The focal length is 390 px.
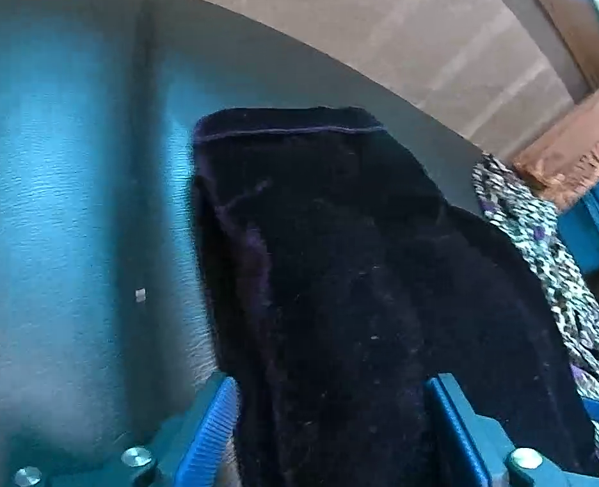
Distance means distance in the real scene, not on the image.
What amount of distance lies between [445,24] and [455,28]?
27mm

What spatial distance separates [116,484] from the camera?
64 millimetres

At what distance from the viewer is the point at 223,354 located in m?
0.15

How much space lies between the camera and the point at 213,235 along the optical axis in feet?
0.61

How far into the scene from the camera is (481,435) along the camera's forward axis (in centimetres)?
8.1

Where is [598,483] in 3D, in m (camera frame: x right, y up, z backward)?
(0.066, -0.054, -0.057)

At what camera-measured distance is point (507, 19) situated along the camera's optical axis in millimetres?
656

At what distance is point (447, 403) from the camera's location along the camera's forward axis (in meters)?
0.10

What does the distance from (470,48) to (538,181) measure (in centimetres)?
40.2

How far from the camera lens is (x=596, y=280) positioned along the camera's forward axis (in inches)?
33.90

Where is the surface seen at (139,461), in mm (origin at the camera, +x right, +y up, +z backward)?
(-36, -47, -72)

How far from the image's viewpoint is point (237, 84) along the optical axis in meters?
0.28

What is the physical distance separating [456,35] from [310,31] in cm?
30.4

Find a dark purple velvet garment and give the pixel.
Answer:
(364, 288)
